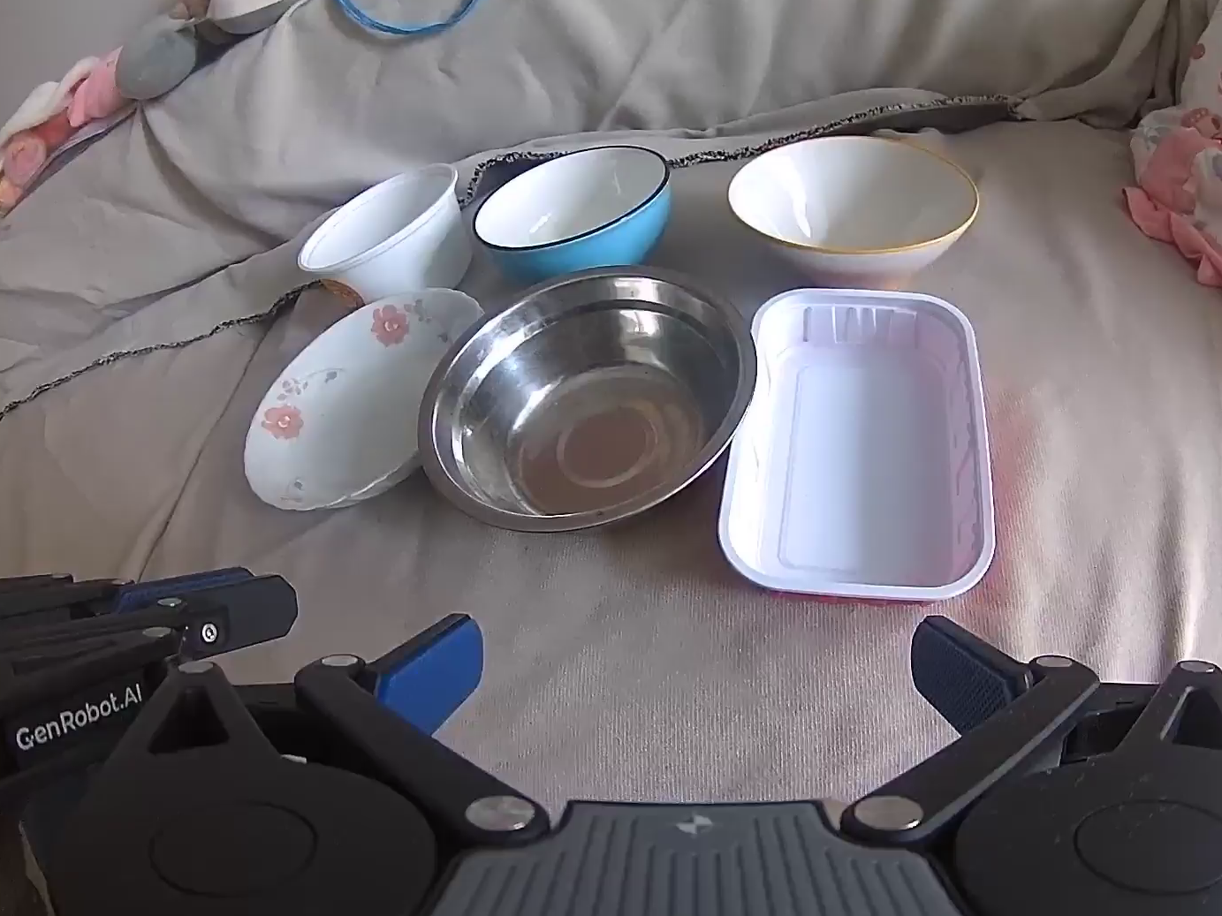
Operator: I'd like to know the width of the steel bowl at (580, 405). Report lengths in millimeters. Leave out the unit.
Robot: 170
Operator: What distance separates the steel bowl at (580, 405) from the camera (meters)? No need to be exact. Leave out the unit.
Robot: 0.38
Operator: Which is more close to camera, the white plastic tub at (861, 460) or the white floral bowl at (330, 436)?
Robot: white plastic tub
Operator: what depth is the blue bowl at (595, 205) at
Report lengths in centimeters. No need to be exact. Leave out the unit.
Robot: 46
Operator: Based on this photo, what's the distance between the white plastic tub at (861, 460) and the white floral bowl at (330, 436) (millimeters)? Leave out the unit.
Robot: 341
